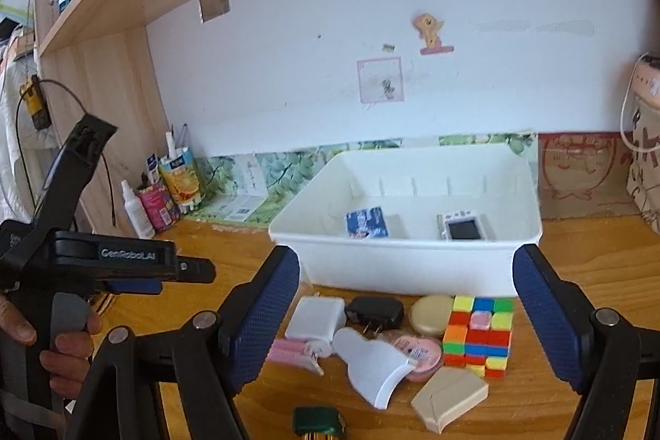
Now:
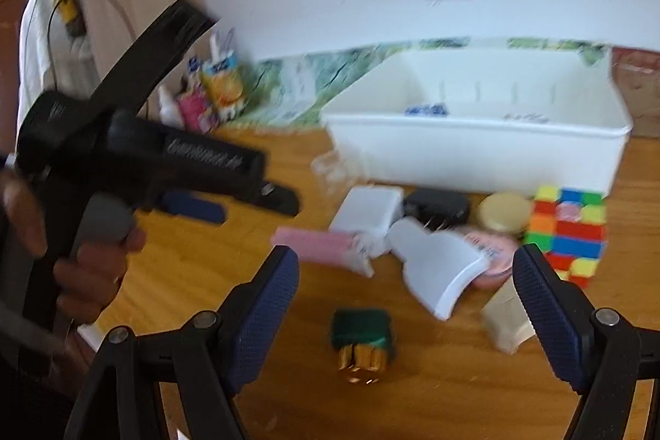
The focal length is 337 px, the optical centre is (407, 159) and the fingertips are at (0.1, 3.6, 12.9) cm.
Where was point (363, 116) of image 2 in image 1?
[305, 237]
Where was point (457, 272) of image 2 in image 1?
[389, 374]
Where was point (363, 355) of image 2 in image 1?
out of view
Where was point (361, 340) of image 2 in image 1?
[316, 430]
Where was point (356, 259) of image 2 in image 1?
[309, 361]
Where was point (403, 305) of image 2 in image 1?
[350, 398]
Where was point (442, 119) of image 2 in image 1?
[375, 238]
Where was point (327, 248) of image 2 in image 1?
[284, 352]
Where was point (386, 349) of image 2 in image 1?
[337, 436]
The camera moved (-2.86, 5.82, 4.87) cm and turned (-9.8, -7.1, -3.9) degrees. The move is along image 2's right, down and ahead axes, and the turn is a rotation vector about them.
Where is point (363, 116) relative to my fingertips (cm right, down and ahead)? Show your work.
Match in image 1: (305, 237)
Lens distortion: too large to triangulate
Depth by eye ≈ 32.6 cm
Right of the camera = (x − centre x) × depth ÷ focal length = (363 − 407) × 32.6 ÷ 337 = -4.3 cm
Down from the camera = (y − centre y) × depth ÷ focal length = (116 − 159) × 32.6 ÷ 337 = -4.2 cm
Offset = (right, down, depth) − fingertips = (-4.3, -4.2, 32.6) − (0.1, 3.6, 12.9) = (-4.4, -7.8, 19.7) cm
If I closed now, would that point be between the fingertips? no
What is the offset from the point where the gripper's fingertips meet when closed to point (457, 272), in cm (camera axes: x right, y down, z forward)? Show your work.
Match in image 1: (389, 374)
Lens distortion: too large to triangulate
Depth by eye ≈ 22.0 cm
Right of the camera ≈ 3.4 cm
Down from the camera ≈ 7.7 cm
Offset = (right, down, depth) − fingertips = (3.4, 7.7, 22.0) − (0.1, 3.6, 12.9) = (3.3, 4.1, 9.1) cm
If I closed now, would that point be between the fingertips? no
